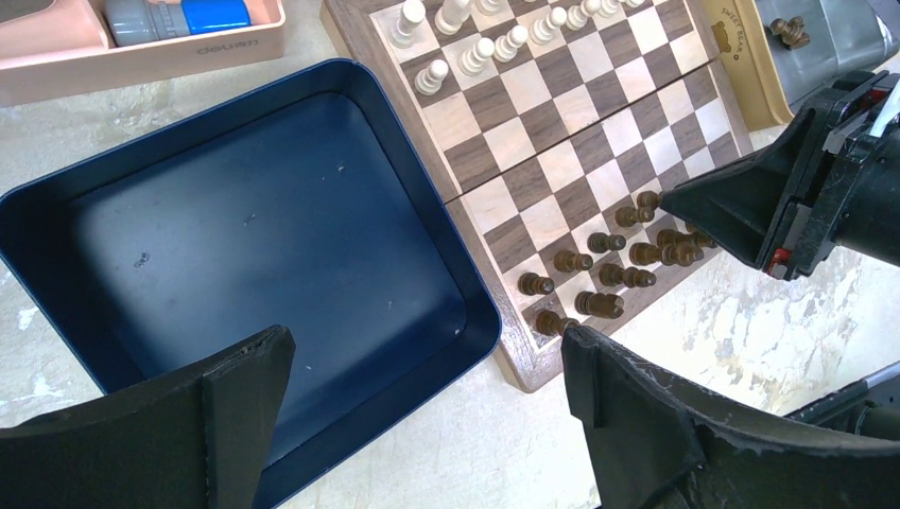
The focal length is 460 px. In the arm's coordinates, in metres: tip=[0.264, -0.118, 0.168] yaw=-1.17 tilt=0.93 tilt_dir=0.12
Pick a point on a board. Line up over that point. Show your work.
Board: at (514, 143)
Where the gripper would land: (357, 308)
Gap right in the image ≈ 0.098 m
Gap up in the image ≈ 0.111 m
Image right, in the arm's axes = (cos(yaw), sin(yaw)) = (cos(-1.17), sin(-1.17)) = (0.390, -0.921)
Image up, in the arm's axes = (-sin(yaw), cos(yaw)) = (0.921, 0.390)
Move = gap right × image right + gap up × image up = 0.098 × (0.390, -0.921) + 0.111 × (0.921, 0.390) = (0.140, -0.047) m
Goal = tip + move = (0.264, -0.118) + (0.140, -0.047) = (0.404, -0.165) m
Length of the move = √(0.140² + (-0.047)²) = 0.148 m
Lined up before moving (within 0.02 m)? 0.148 ≥ 0.02, so no
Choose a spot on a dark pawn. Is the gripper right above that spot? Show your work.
Dark pawn: at (604, 243)
Where the gripper would land: (357, 308)
Gap right in the image ≈ 0.163 m
Gap up in the image ≈ 0.045 m
Image right, in the arm's axes = (cos(yaw), sin(yaw)) = (cos(-1.17), sin(-1.17)) = (0.390, -0.921)
Image up, in the arm's axes = (-sin(yaw), cos(yaw)) = (0.921, 0.390)
Move = gap right × image right + gap up × image up = 0.163 × (0.390, -0.921) + 0.045 × (0.921, 0.390) = (0.105, -0.133) m
Goal = tip + move = (0.264, -0.118) + (0.105, -0.133) = (0.369, -0.251) m
Length of the move = √(0.105² + (-0.133)²) = 0.169 m
Lined up (within 0.02 m)? 0.169 ≥ 0.02, so no
